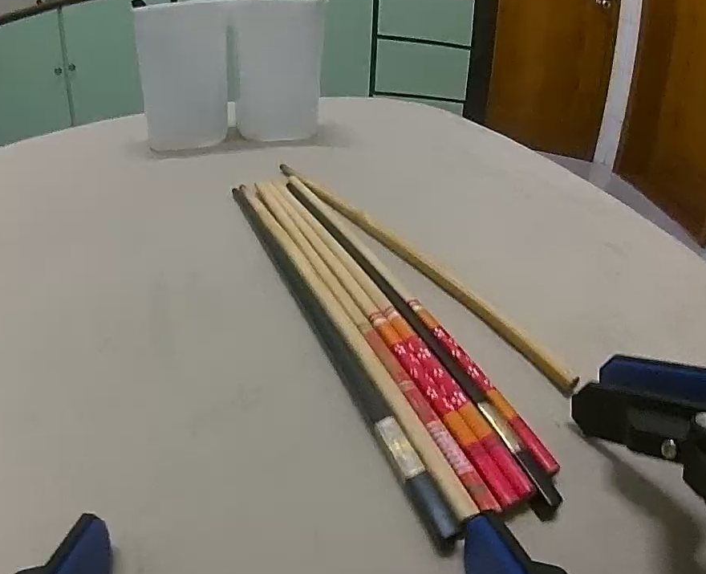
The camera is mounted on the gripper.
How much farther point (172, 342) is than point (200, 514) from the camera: 6 centimeters.
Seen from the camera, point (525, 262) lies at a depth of 24 centimeters.
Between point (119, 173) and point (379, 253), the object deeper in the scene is point (119, 173).
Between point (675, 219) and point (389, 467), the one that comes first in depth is point (389, 467).
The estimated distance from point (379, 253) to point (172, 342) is 11 centimeters.
